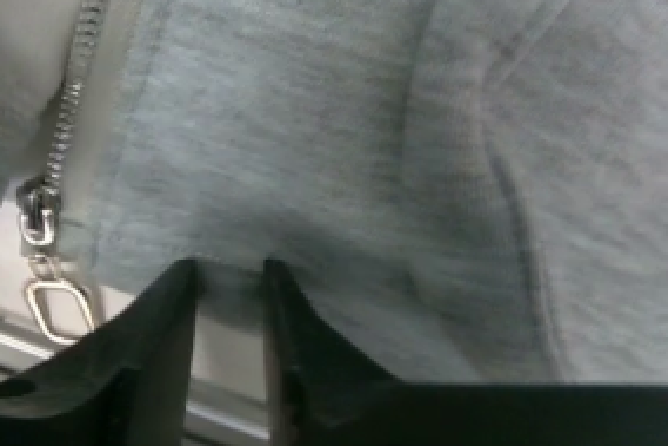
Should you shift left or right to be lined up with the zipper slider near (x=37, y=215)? left
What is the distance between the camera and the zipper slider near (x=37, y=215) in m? approx. 0.133 m
